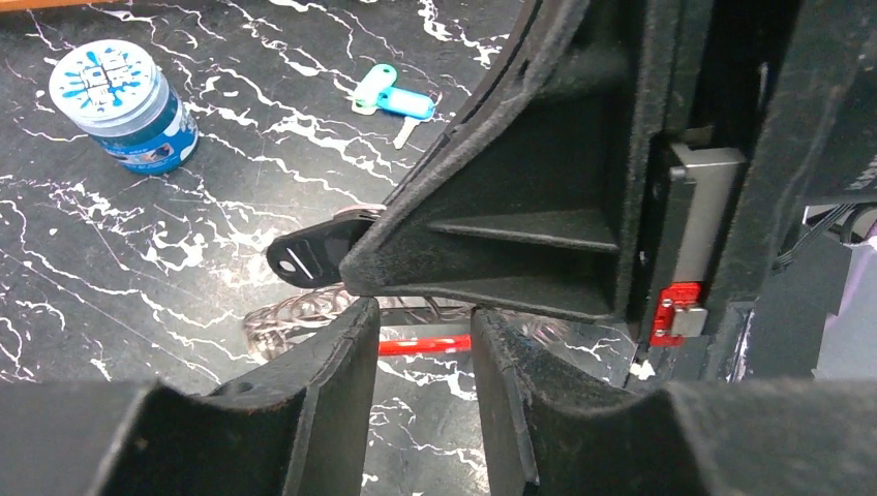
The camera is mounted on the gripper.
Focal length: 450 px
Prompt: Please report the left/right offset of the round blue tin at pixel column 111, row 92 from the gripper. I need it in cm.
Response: Probably 20 cm left.

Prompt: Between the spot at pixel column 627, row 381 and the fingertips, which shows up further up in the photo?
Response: The fingertips are further up in the photo.

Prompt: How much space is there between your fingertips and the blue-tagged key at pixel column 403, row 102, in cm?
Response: Something like 26 cm.

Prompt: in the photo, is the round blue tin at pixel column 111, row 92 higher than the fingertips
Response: Yes.

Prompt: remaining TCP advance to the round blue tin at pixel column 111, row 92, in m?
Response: 0.18 m more.

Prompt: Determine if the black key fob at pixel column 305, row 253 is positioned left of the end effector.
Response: Yes.

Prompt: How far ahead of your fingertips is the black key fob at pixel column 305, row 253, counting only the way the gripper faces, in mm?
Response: 8 mm ahead.

